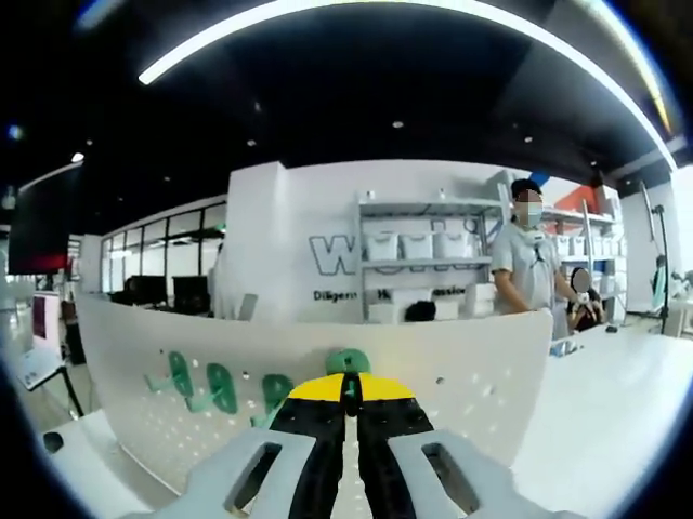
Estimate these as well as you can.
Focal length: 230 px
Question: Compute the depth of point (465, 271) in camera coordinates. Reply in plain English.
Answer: In camera coordinates, point (465, 271) has a depth of 2.5 m.

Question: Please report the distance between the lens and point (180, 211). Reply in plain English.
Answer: The distance between the lens and point (180, 211) is 3.4 m.

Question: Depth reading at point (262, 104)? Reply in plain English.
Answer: From the lens, point (262, 104) is about 1.6 m away.

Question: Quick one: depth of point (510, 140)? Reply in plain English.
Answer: The depth of point (510, 140) is 1.9 m.

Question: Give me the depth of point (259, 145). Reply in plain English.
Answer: Point (259, 145) is at a depth of 2.2 m.

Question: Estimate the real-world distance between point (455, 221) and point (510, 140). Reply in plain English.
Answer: The Euclidean distance from point (455, 221) to point (510, 140) measures 1.3 m.

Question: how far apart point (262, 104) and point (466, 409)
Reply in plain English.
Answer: The straight-line distance between point (262, 104) and point (466, 409) is 2.3 m.

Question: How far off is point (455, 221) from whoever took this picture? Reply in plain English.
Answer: From the lens, point (455, 221) is about 2.5 m away.

